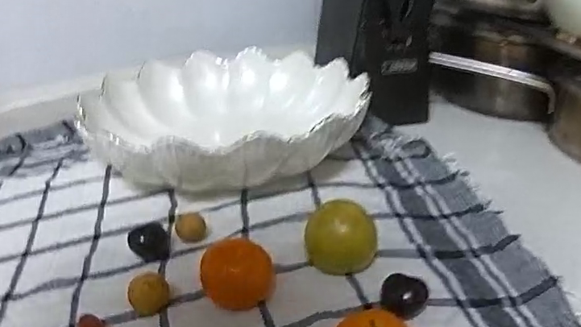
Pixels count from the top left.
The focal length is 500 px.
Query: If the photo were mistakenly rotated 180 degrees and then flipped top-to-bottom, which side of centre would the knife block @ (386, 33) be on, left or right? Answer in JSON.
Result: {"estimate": "left"}
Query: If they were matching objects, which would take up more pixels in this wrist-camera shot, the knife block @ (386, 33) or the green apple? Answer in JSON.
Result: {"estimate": "the green apple"}
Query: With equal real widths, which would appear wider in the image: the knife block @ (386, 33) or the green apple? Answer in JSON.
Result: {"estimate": "the green apple"}
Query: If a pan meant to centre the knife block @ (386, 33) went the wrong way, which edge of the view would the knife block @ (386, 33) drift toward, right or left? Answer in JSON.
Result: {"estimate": "right"}
